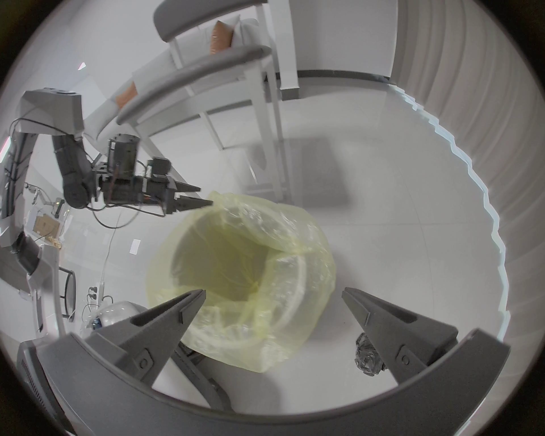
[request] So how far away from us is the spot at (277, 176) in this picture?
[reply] Approximately 42.0 centimetres
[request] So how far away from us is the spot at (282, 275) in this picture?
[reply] Approximately 20.1 centimetres
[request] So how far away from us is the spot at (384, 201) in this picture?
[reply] Approximately 45.5 centimetres
